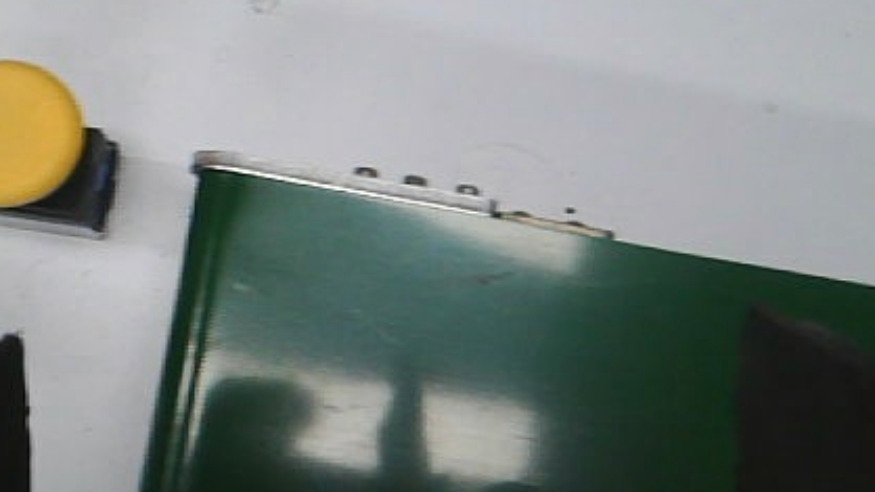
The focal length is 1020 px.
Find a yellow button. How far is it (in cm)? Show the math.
Pixel: (7, 122)
Opposite edges: (5, 61), (5, 206)
Apparent size = 206 − 61 = 145 px
True size ≈ 3.7 cm
Distance = focal length × true size ÷ apparent size = 1020 × 3.7 ÷ 145 = 26.0 cm
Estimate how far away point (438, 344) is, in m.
0.265
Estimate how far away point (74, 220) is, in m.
0.301
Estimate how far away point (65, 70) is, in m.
0.341
